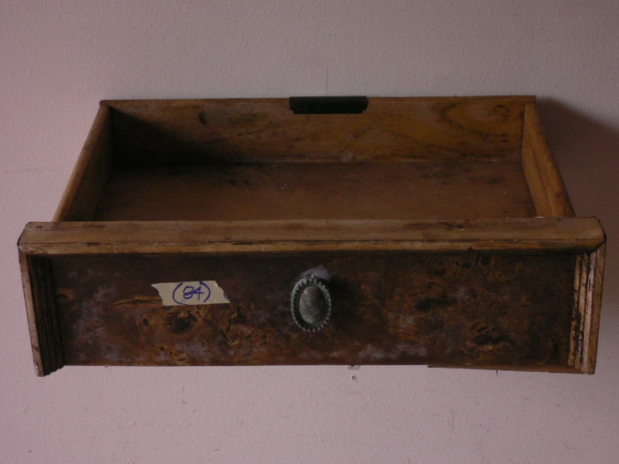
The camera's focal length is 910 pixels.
(1) Give an estimate of the distance between the drawer front panel at (x=356, y=324) and the dark metal bracket at (x=328, y=105). Give it in cm. Round it.
Solution: 27
(2) Tell me whether the dark metal bracket at (x=328, y=105) is closer to the camera than the drawer front panel at (x=356, y=324).
Solution: no
(3) The spot at pixel (x=505, y=230) nearer to the lens than the spot at pixel (x=67, y=77)?
Solution: yes
